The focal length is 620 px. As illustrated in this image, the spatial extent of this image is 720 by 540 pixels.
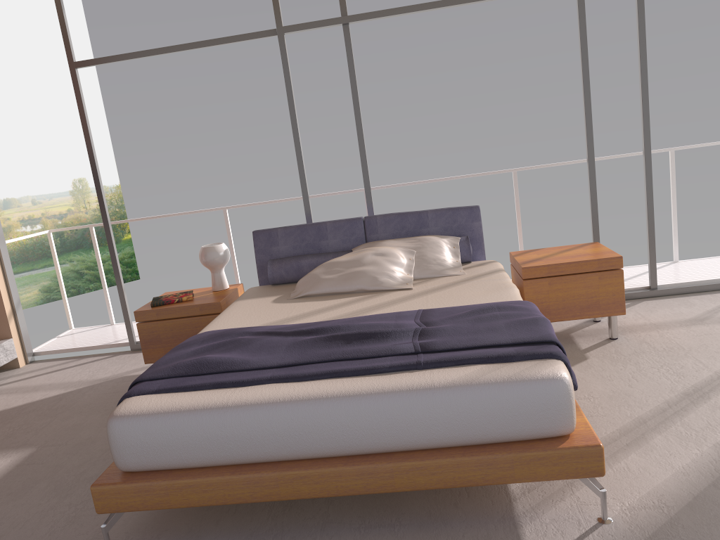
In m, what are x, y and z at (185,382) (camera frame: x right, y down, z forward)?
(-0.75, 0.48, 2.67)

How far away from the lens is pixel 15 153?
67.6 ft

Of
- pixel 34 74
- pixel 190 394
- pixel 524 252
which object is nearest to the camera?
pixel 190 394

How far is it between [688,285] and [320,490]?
376cm

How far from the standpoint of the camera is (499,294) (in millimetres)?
3423

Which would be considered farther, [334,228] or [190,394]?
[334,228]

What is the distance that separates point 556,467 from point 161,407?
59.9 inches

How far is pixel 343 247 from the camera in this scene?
456 cm

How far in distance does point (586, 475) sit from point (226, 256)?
9.98 feet

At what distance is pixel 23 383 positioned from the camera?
4.94 meters

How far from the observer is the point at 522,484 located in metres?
2.60

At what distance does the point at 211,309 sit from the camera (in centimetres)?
425

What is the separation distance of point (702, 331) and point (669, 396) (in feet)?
3.52

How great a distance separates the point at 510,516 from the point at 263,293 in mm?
2395

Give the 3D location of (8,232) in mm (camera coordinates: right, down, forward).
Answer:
(-11586, -1241, 20570)

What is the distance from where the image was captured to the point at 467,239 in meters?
4.32

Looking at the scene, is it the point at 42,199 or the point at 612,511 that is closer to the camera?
the point at 612,511

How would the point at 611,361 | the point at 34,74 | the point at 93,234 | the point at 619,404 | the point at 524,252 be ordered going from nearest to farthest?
the point at 619,404 → the point at 611,361 → the point at 524,252 → the point at 93,234 → the point at 34,74

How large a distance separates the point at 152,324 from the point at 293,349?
6.04ft

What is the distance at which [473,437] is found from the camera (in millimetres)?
2311

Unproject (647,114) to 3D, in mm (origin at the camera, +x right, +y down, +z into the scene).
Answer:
(2142, -1158, 4638)

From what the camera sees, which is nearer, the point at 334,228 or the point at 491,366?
the point at 491,366

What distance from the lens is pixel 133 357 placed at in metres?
5.23
